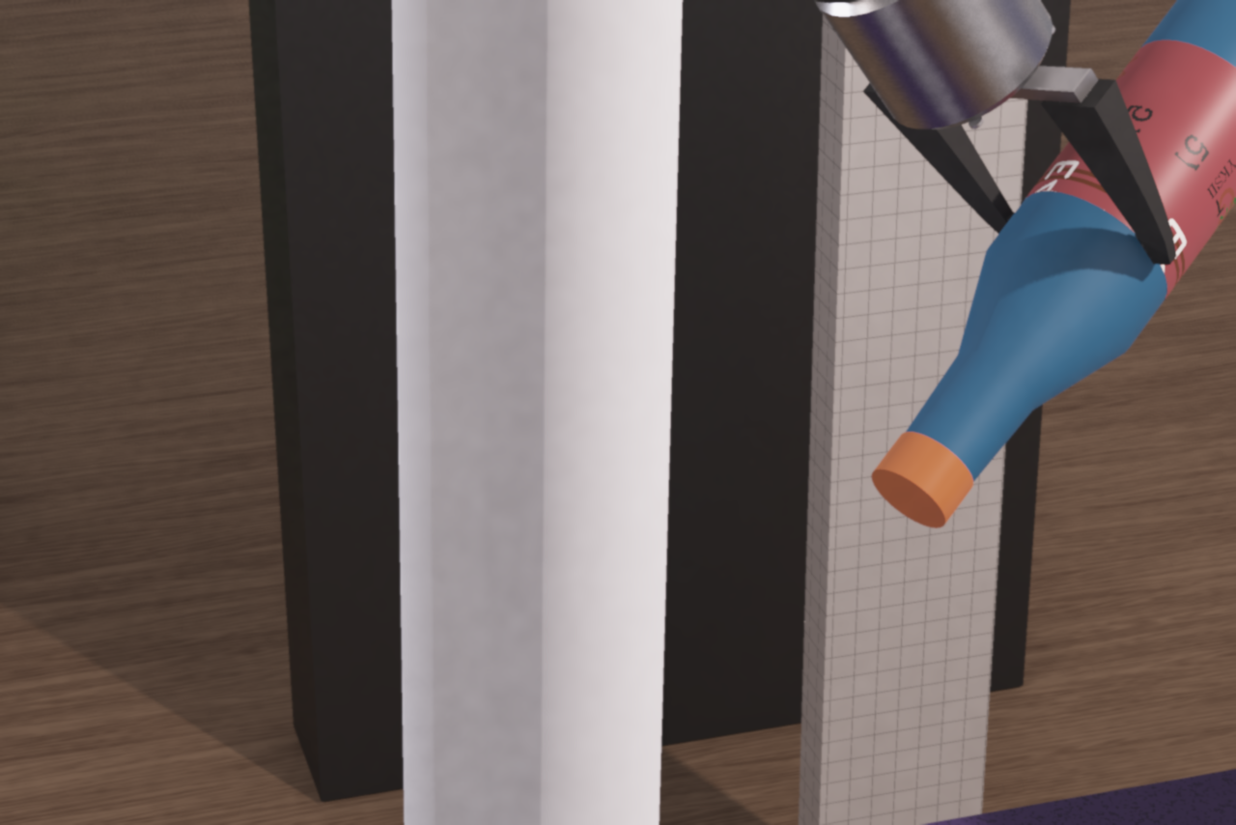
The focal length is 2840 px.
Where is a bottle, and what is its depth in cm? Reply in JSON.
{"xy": [1078, 266], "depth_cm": 96.2}
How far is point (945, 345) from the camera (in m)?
2.099
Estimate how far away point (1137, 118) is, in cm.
98.7
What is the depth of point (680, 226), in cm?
247.1
